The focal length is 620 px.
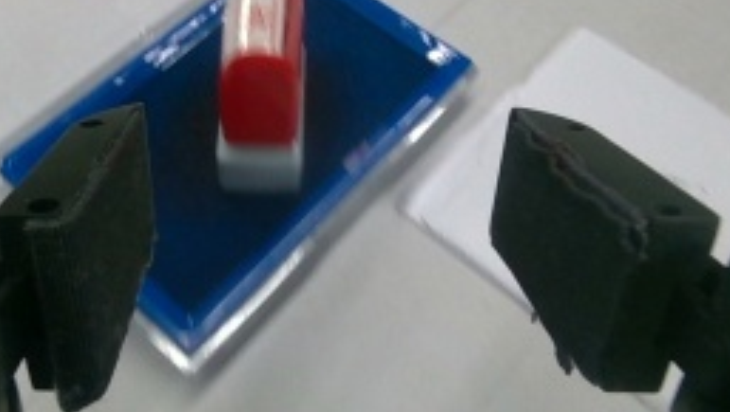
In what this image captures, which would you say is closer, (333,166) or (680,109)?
(333,166)

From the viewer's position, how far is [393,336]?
180 mm

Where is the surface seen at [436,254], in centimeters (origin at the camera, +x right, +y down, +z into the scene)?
(2.1, 1.5, 19.4)

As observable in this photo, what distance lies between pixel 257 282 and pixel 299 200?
1.11 inches

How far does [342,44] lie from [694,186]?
12.6 centimetres

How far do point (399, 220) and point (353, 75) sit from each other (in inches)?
1.97

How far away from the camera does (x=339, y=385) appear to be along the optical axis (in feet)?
0.560

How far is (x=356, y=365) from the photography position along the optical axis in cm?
17.4

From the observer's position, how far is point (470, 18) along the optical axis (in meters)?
0.243

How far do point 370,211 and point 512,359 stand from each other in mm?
60

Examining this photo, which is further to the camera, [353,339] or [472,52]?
[472,52]

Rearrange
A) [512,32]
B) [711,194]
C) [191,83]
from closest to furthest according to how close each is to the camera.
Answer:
[191,83] → [711,194] → [512,32]

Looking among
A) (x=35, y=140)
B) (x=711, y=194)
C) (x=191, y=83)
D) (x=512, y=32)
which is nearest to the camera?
(x=35, y=140)

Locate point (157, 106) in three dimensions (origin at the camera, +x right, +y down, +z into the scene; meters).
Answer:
(-0.066, -0.031, 0.187)

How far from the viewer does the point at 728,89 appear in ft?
0.803

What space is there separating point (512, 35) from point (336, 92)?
8.2 cm

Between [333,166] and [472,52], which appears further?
[472,52]

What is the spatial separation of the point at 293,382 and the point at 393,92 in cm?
9.7

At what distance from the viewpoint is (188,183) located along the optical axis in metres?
0.177

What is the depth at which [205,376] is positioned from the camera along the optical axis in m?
0.165

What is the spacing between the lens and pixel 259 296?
0.167m

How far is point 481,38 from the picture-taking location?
238 mm

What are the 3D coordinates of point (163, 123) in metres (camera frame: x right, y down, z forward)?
(-0.063, -0.026, 0.185)
